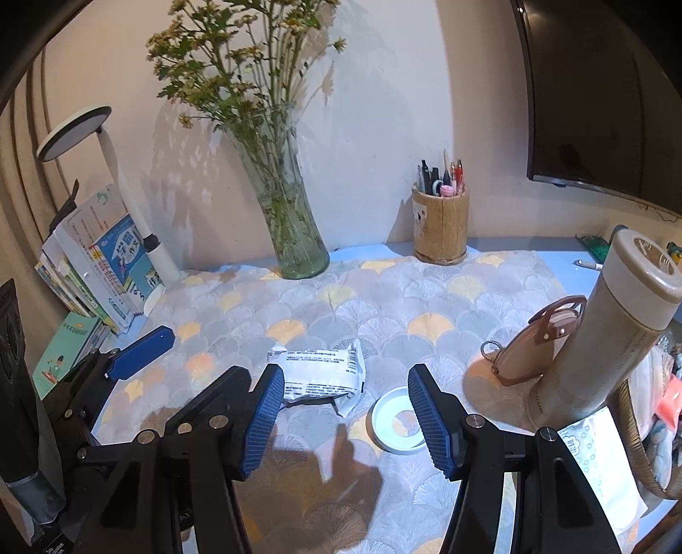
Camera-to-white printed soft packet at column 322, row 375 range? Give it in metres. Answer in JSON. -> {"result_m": 0.242}
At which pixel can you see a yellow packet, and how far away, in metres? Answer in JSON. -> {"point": null, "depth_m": null}
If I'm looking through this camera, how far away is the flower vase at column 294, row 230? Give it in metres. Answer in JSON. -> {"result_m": 0.416}
